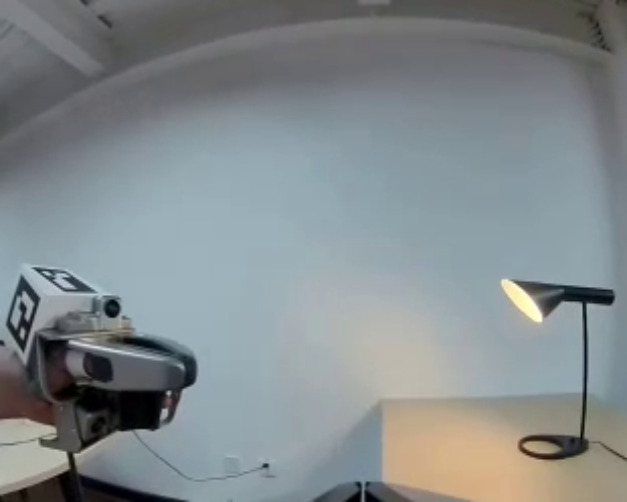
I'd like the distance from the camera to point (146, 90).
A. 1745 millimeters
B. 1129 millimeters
A.
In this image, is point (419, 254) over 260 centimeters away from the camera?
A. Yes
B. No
B.
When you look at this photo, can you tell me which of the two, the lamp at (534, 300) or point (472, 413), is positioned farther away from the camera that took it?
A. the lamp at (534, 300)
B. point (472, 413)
B.
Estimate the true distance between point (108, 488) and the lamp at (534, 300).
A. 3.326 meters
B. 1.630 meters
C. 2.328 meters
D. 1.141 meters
C.
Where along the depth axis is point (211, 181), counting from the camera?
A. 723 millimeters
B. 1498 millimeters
B.
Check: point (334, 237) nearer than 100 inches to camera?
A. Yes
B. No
A.
